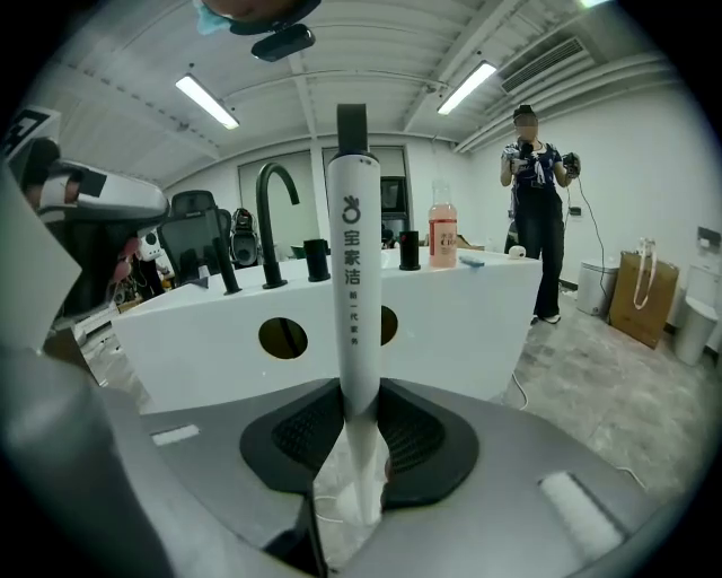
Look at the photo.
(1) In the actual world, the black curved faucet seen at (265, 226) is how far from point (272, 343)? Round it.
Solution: 24 cm.
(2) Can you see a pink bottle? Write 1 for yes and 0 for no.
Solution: 1
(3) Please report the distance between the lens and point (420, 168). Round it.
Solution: 278 cm.
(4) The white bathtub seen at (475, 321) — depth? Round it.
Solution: 38 cm.
